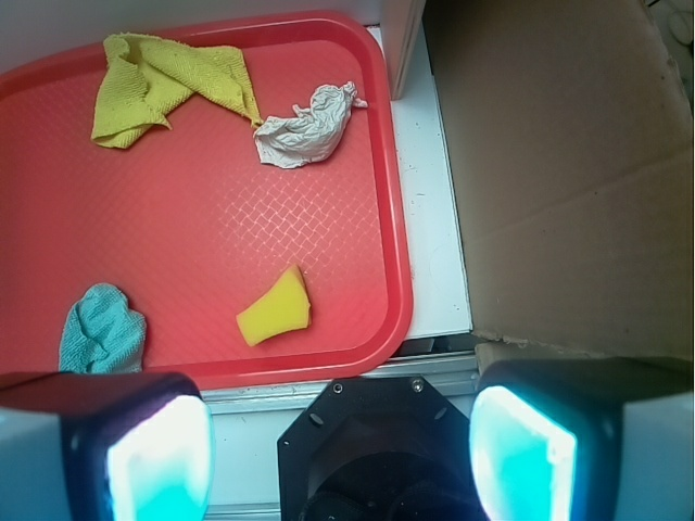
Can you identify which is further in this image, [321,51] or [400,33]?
[321,51]

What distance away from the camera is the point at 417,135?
1.013 feet

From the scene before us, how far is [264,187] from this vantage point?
304 mm

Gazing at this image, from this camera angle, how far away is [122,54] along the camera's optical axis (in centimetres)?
29.2

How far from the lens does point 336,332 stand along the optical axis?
0.953 feet

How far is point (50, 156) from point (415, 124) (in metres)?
0.333

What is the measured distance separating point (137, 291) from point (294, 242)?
0.458 ft

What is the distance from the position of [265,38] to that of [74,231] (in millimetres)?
240

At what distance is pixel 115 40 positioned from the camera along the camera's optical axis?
289 millimetres

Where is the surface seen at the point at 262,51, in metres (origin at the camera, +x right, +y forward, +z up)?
(-0.061, 0.313, 0.192)

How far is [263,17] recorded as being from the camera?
30.0 centimetres

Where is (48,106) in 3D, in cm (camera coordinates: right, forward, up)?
(-26.8, 31.4, 15.1)

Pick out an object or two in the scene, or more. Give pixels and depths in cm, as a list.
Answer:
- blue cloth (102, 330): 28.0 cm

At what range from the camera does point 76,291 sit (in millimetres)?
299

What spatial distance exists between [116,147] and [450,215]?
11.76 inches

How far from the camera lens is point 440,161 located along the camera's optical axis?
30.6 cm
